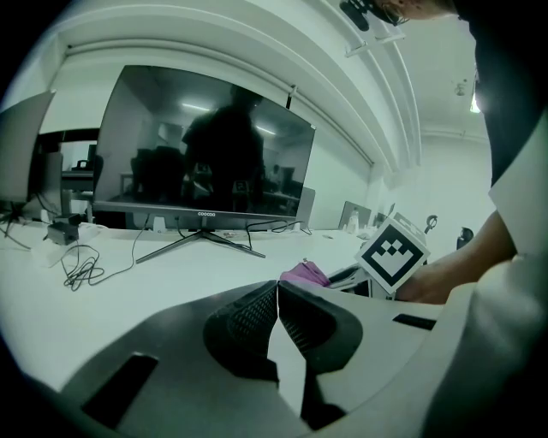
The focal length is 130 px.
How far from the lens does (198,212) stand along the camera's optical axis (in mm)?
299

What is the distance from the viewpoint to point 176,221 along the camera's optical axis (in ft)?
0.979

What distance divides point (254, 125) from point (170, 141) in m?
0.210

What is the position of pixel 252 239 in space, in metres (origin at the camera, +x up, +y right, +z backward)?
(-0.079, -0.088, -0.491)

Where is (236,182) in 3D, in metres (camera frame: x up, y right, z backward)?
(0.096, -0.101, -0.328)

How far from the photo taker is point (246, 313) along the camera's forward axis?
2.38 inches

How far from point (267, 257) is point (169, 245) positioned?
0.907ft

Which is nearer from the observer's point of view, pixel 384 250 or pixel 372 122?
pixel 384 250

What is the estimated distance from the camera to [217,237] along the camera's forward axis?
14.96 inches

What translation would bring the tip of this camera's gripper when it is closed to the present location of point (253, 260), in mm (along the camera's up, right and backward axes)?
(-63, -67, -237)

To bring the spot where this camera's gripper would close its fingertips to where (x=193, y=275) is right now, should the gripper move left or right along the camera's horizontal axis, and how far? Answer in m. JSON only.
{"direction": "left", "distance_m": 0.177}

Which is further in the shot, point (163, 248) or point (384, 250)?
point (163, 248)

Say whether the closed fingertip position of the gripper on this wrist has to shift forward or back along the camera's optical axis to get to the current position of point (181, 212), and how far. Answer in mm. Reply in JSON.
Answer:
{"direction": "forward", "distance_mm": 168}

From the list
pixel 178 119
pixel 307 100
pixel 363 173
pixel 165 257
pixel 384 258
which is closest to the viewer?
pixel 384 258

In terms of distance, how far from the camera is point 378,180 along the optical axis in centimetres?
167.7

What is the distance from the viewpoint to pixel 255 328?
67 millimetres

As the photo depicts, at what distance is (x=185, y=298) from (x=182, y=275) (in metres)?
0.065

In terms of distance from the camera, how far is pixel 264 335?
0.075 m

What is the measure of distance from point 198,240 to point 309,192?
0.563 metres

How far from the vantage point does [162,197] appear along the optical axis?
0.793 feet

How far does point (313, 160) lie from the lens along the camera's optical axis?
1031 mm

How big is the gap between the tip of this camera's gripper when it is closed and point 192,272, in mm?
232

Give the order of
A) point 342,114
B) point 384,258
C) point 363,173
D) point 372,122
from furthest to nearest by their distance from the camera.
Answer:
1. point 363,173
2. point 372,122
3. point 342,114
4. point 384,258

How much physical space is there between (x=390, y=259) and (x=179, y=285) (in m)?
0.327

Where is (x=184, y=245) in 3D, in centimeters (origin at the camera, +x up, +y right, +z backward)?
(-7.6, -26.2, -32.6)

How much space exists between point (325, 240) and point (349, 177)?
1183 millimetres
